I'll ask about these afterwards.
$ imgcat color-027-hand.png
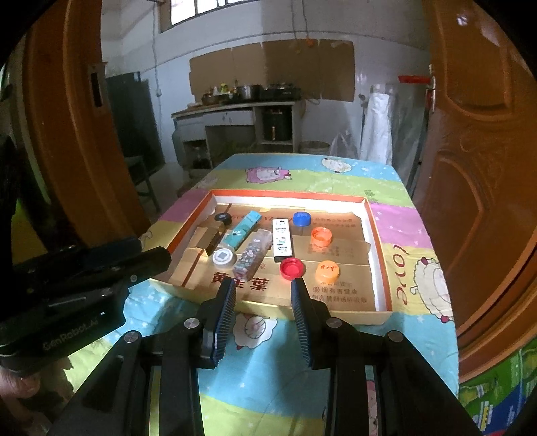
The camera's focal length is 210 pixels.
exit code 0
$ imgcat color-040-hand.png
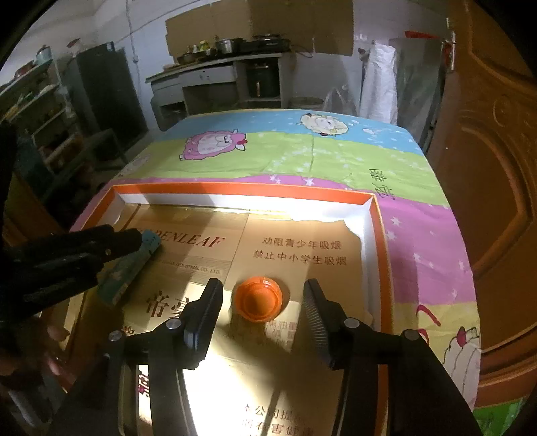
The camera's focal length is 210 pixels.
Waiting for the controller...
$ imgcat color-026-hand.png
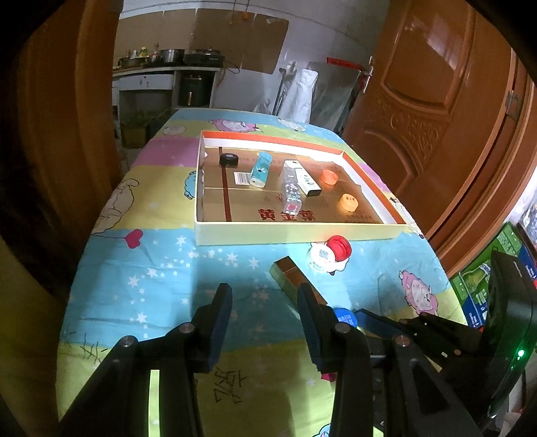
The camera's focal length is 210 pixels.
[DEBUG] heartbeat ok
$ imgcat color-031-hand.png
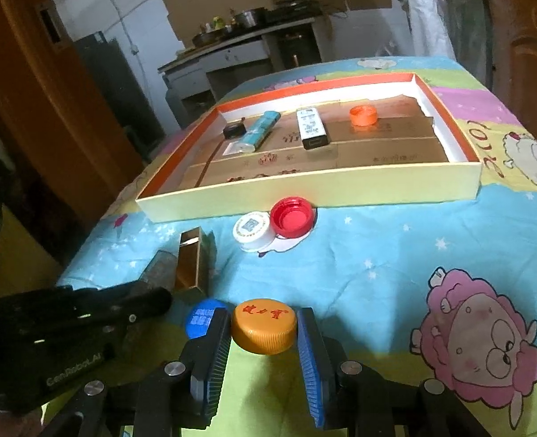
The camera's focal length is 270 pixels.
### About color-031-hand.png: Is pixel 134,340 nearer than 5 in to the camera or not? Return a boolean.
False

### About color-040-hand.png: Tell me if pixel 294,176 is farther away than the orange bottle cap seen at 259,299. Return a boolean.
True

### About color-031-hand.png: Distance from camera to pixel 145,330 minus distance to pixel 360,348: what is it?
by 2.0 in

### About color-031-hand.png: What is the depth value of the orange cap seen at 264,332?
Roughly 4.2 in.

